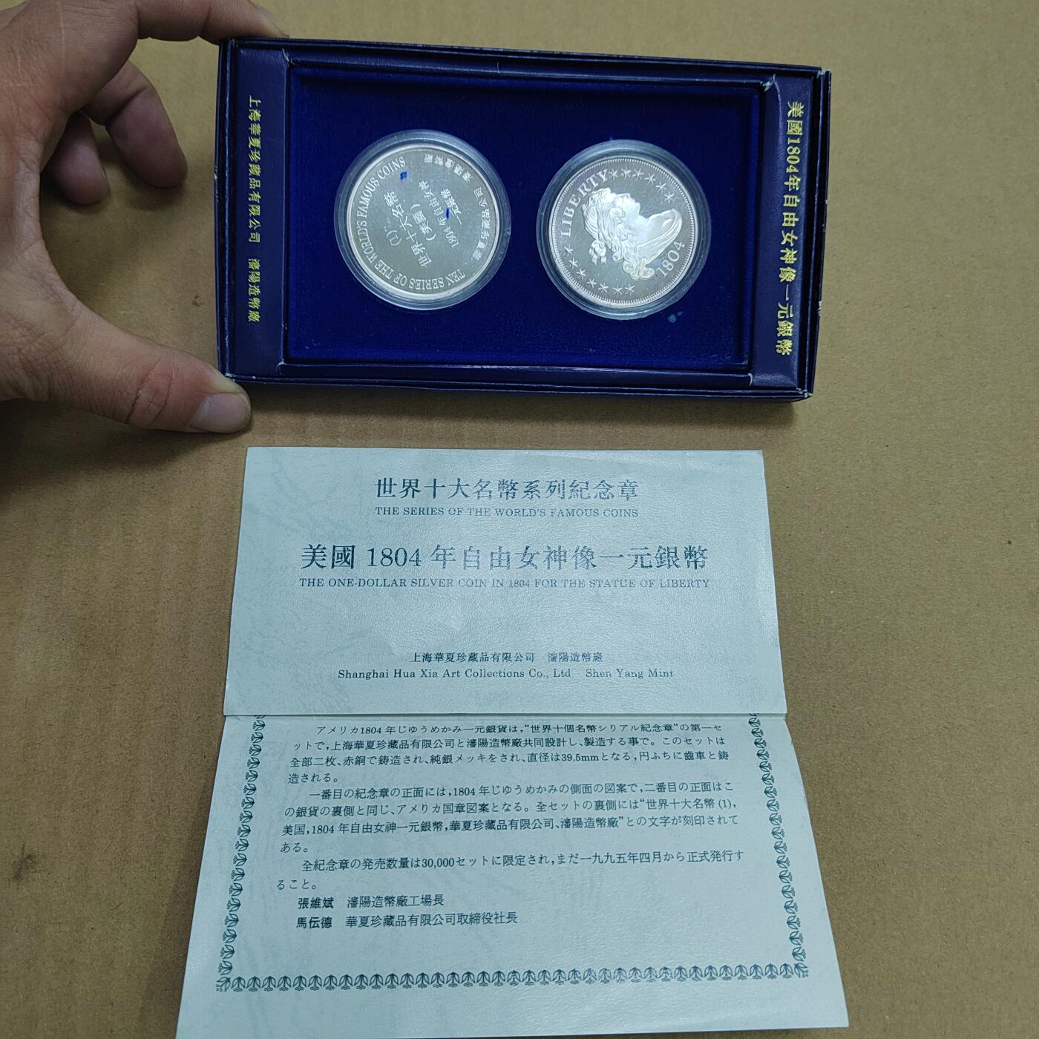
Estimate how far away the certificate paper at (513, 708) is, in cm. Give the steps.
Edges: (177, 1017), (849, 1017)
True size ~ 16.5 cm
Size in the image = 849 - 177 = 672 px
Focal length ~ 920 px
Distance from the camera = focal length * true size / size in the image = 920 * 16.5 / 672 = 22.6 cm
